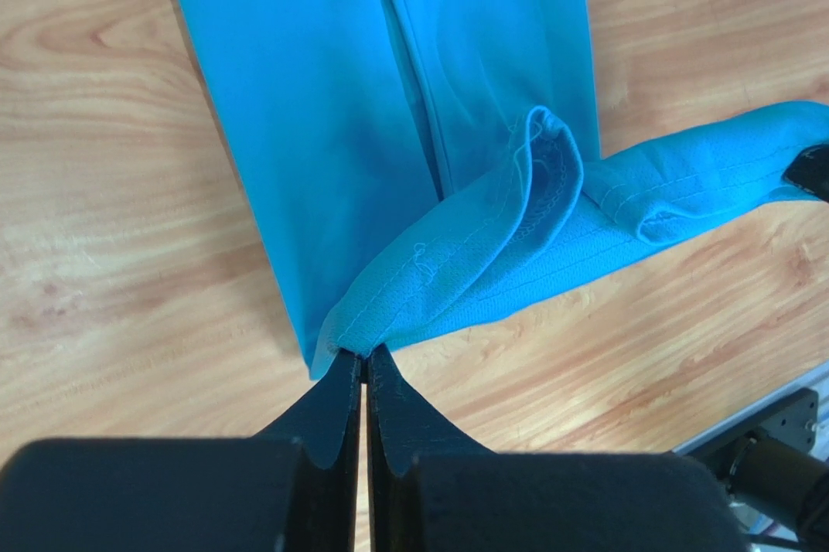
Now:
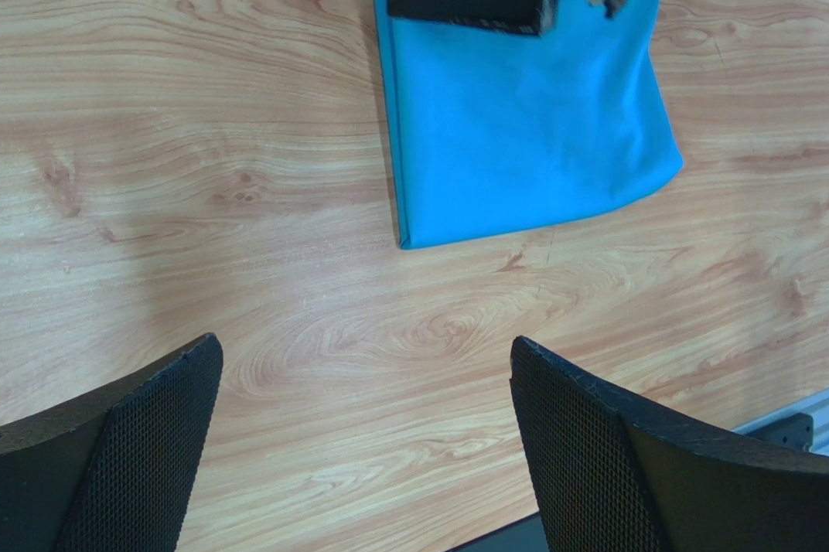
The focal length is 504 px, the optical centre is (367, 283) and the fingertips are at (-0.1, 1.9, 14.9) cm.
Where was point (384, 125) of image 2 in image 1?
[231, 182]
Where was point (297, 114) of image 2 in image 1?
[101, 195]
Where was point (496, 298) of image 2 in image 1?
[416, 352]
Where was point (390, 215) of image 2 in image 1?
[259, 289]
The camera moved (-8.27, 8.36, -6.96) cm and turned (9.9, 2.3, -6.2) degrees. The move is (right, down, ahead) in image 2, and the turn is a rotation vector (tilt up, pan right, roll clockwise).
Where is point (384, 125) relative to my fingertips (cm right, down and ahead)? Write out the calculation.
Match in image 1: (231, 182)
Lens distortion: small
Without the rotation = (231, 182) rotated by (-9.9, -2.3, 6.2) degrees = (219, 255)
Parallax in x = 219 − 384 = -165 px
Pixels from centre = 219 − 367 = -148 px
Depth = (focal length × move right − pixels from centre × move ahead) / parallax = (504 × (-8.27) − (-148) × (-6.96)) / (-165) = (-4168.08 − 1030.08) / (-165) = -5198.16 / (-165) = 31.5 cm
Right of the camera = (x − centre x) × depth / focal length = (384 − 367) × 31.5 / 504 = 1.1 cm
Down from the camera = (y − centre y) × depth / focal length = (125 − 283) × 31.5 / 504 = -9.9 cm
From the fingertips = (right, down, depth) − fingertips = (1.1, -9.9, 31.5) − (-0.1, 1.9, 14.9) = (1.2, -11.8, 16.6) cm
Between the fingers? no
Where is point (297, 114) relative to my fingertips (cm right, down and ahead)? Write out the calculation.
Match in image 1: (101, 195)
Lens distortion: small
Without the rotation = (101, 195) rotated by (-9.9, -2.3, 6.2) degrees = (87, 253)
Parallax in x = 87 − 297 = -210 px
Pixels from centre = 87 − 367 = -280 px
Depth = (focal length × move right − pixels from centre × move ahead) / parallax = (504 × (-8.27) − (-280) × (-6.96)) / (-210) = (-4168.08 − 1948.8) / (-210) = -6116.88 / (-210) = 29.1 cm
Right of the camera = (x − centre x) × depth / focal length = (297 − 367) × 29.1 / 504 = -4.0 cm
Down from the camera = (y − centre y) × depth / focal length = (114 − 283) × 29.1 / 504 = -9.8 cm
From the fingertips = (right, down, depth) − fingertips = (-4.0, -9.8, 29.1) − (-0.1, 1.9, 14.9) = (-3.9, -11.7, 14.2) cm
Between the fingers? no
